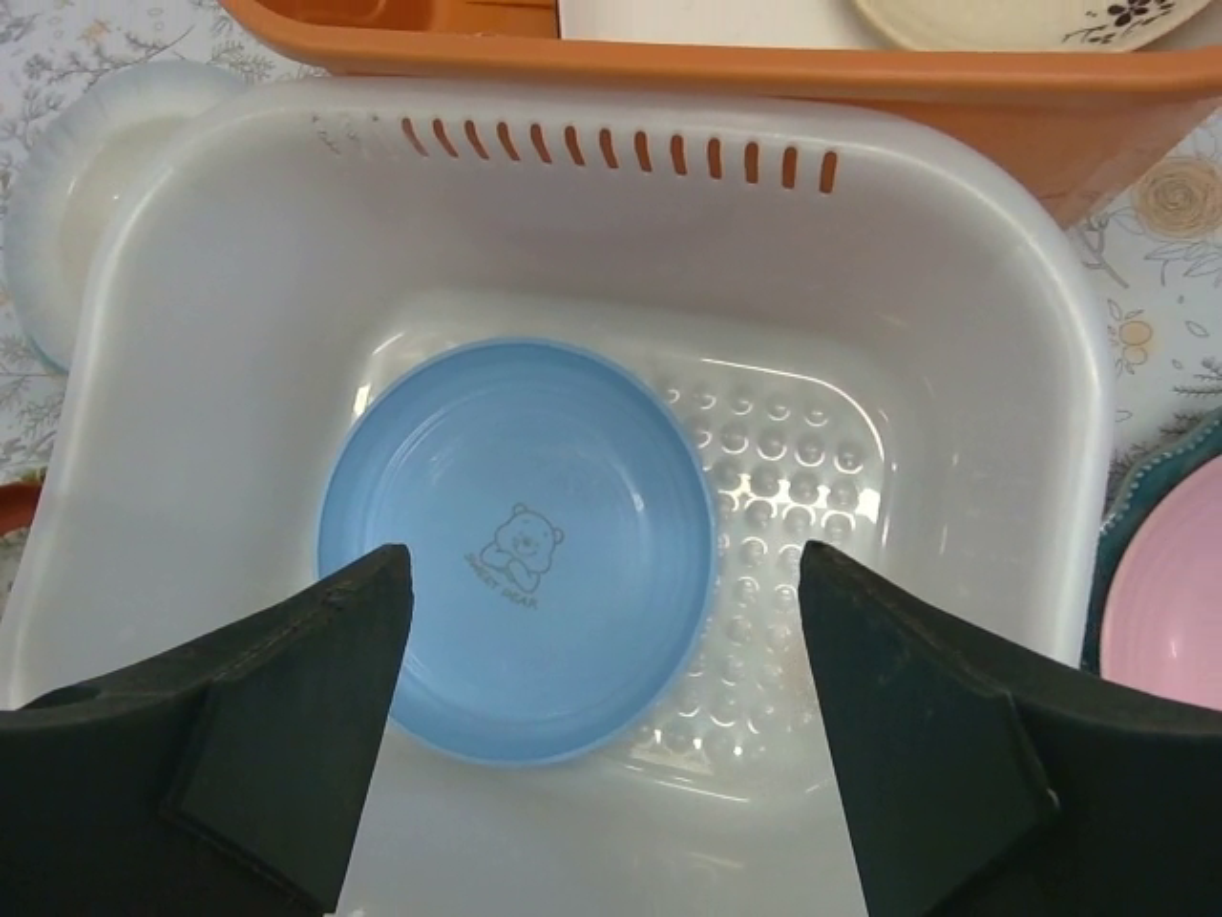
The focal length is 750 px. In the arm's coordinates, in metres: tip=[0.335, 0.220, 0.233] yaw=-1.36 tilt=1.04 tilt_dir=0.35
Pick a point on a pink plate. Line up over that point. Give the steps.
Pink plate: pixel (1159, 648)
Where the gripper would land: (707, 573)
Error right in the picture ≈ 0.174 m
Error up in the picture ≈ -0.029 m
Picture right, in the arm's axes = (cos(yaw), sin(yaw)) = (cos(-1.36), sin(-1.36)) = (0.209, -0.978)
Picture up, in the arm's axes = (-sin(yaw), cos(yaw)) = (0.978, 0.209)
Move = error right * picture right + error up * picture up = 0.174 * (0.209, -0.978) + (-0.029) * (0.978, 0.209) = (0.008, -0.176) m
New position = tip + move = (0.335, 0.220) + (0.008, -0.176) = (0.343, 0.044) m
Distance to move = sqrt(0.008^2 + (-0.176)^2) = 0.176 m
Lined up to begin with (within 0.02 m)? 0.176 >= 0.02, so no
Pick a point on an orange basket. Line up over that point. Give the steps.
Orange basket: pixel (1075, 125)
Where the gripper would land: (707, 573)
Error right in the picture ≈ 0.120 m
Error up in the picture ≈ 0.128 m
Picture right, in the arm's axes = (cos(yaw), sin(yaw)) = (cos(-1.36), sin(-1.36)) = (0.209, -0.978)
Picture up, in the arm's axes = (-sin(yaw), cos(yaw)) = (0.978, 0.209)
Move = error right * picture right + error up * picture up = 0.120 * (0.209, -0.978) + 0.128 * (0.978, 0.209) = (0.150, -0.091) m
New position = tip + move = (0.335, 0.220) + (0.150, -0.091) = (0.485, 0.129) m
Distance to move = sqrt(0.150^2 + (-0.091)^2) = 0.175 m
Lined up to begin with (within 0.02 m)? 0.175 >= 0.02, so no
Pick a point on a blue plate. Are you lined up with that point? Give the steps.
Blue plate: pixel (537, 478)
Where the gripper would land: (707, 573)
Error right in the picture ≈ -0.086 m
Error up in the picture ≈ 0.047 m
Picture right, in the arm's axes = (cos(yaw), sin(yaw)) = (cos(-1.36), sin(-1.36)) = (0.209, -0.978)
Picture up, in the arm's axes = (-sin(yaw), cos(yaw)) = (0.978, 0.209)
Move = error right * picture right + error up * picture up = -0.086 * (0.209, -0.978) + 0.047 * (0.978, 0.209) = (0.028, 0.094) m
New position = tip + move = (0.335, 0.220) + (0.028, 0.094) = (0.363, 0.314) m
Distance to move = sqrt(0.028^2 + 0.094^2) = 0.098 m
Lined up (within 0.02 m)? 0.098 >= 0.02, so no
